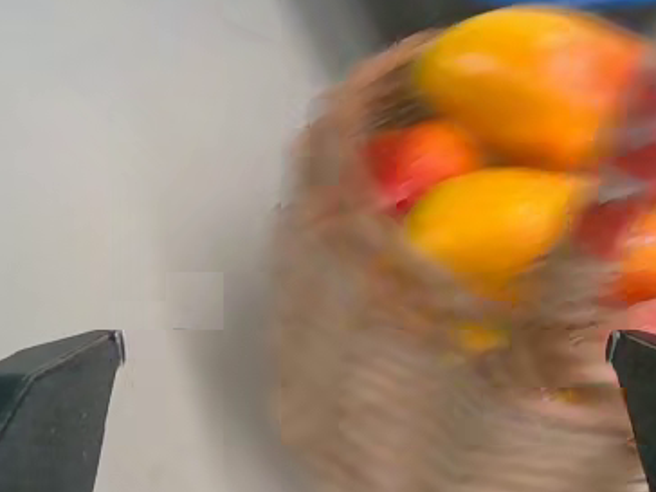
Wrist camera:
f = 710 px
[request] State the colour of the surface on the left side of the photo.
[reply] The surface on the left is pale grey.
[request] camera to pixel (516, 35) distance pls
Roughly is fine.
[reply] As far as I can tell, pixel (516, 35) is 24 cm from the camera.
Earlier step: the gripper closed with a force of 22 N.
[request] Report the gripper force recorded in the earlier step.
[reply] The gripper force recorded was 22 N.
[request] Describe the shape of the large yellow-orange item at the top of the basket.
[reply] It has a rounded, oval shape.
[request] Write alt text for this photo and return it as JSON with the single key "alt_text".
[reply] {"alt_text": "Blurry close-up of a brown woven basket holding yellow, orange and red fruit, with dark gripper fingers at the lower edges."}
